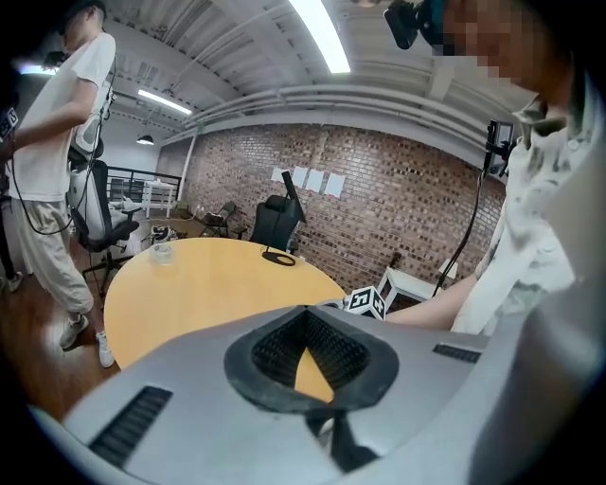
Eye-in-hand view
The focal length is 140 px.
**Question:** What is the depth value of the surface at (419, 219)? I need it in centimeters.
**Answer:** 140.2 cm

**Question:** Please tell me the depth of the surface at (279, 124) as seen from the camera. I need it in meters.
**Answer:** 2.021 m

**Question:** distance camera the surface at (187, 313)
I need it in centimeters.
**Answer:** 30.7 cm

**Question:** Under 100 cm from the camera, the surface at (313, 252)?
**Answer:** no

